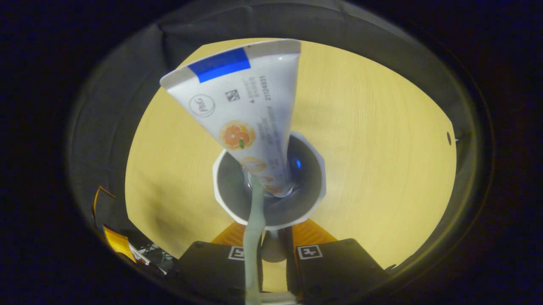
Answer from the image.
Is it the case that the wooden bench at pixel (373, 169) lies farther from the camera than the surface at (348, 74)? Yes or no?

no

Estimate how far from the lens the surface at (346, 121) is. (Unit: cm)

19.1 cm

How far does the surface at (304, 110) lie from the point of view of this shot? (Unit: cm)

20.1 cm

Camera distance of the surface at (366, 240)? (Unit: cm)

15.3 cm

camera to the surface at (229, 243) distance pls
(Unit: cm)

7.5 cm

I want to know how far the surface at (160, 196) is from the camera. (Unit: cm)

20.5 cm

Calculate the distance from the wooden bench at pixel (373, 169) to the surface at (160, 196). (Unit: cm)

41.2 cm

